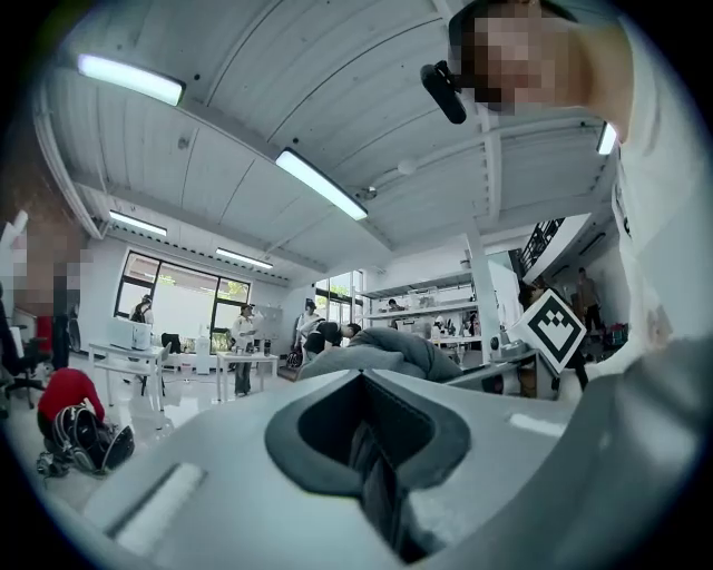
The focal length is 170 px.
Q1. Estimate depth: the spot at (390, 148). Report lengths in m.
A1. 1.42 m

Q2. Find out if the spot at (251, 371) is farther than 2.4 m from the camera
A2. yes

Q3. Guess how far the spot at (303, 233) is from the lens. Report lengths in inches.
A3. 114 in

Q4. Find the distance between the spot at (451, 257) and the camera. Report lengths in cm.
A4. 619 cm

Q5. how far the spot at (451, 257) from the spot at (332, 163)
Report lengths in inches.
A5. 242 in

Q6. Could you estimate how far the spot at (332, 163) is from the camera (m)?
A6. 1.59 m

